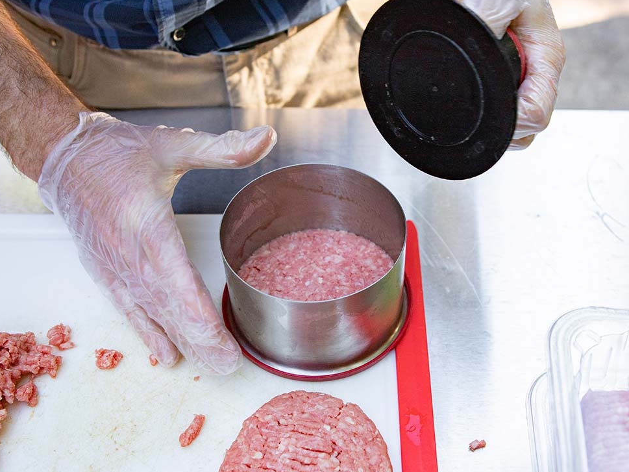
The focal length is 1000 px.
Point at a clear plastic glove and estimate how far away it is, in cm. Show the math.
Location: (144, 227)
Edge pixels: (106, 115), (198, 369)
Size in the image = √((198 - 106)² + (369 - 115)²) = 270 px
Real size ≈ 17.5 cm
Depth = focal length × real size / size in the image = 1000 × 17.5 / 270 = 64.8 cm
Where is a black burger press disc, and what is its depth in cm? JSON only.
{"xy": [441, 84], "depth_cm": 57.4}
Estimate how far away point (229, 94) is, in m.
0.850
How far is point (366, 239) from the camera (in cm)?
72.5
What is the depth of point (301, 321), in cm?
61.2
